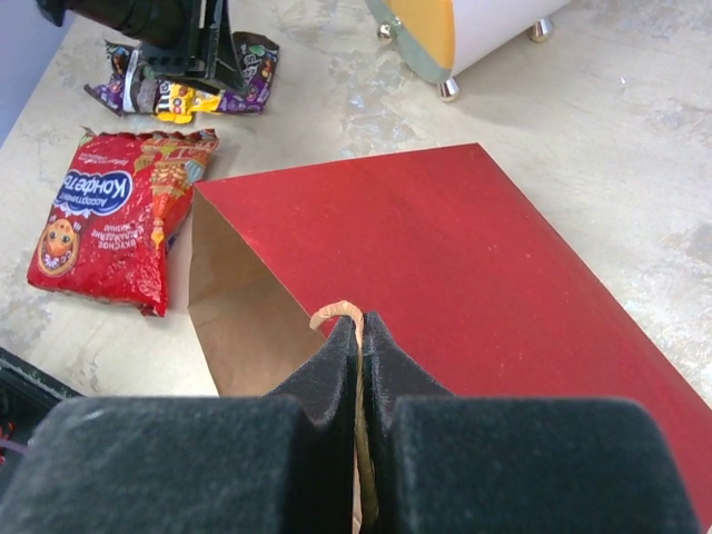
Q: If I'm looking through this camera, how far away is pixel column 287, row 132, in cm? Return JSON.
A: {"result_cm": 55.2}
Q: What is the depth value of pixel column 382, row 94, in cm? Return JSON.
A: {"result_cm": 53.4}
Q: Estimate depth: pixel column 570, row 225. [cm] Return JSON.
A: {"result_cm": 44.4}
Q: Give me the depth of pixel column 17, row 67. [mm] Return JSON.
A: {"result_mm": 676}
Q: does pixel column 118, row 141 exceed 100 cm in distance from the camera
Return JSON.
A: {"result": false}
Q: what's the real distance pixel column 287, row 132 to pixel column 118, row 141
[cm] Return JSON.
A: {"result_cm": 22.0}
